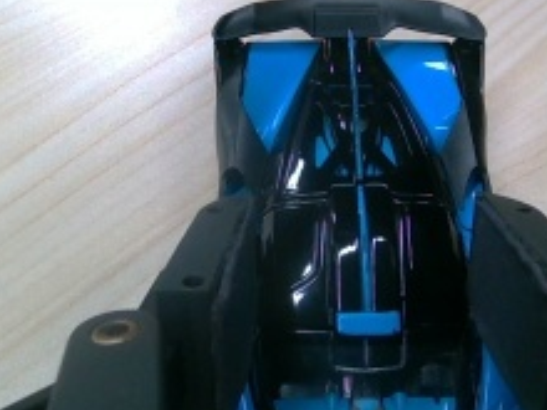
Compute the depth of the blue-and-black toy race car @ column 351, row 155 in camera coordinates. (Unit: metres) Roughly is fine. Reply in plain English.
Around 0.10 m.
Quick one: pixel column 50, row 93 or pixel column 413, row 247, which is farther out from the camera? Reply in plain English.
I'd go with pixel column 50, row 93.
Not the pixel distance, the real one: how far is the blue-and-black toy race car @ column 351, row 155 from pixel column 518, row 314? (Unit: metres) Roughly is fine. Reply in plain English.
About 0.04 m, straight-line.
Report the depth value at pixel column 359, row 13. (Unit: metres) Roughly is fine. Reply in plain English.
Estimated at 0.13 m.
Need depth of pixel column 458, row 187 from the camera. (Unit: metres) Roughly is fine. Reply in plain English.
0.10 m from the camera.
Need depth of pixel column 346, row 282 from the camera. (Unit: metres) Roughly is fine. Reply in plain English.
Approximately 0.09 m.
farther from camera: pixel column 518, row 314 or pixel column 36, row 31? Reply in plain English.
Pixel column 36, row 31 is the farther one.
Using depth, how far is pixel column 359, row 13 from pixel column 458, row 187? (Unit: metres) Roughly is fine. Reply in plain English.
roughly 0.05 m
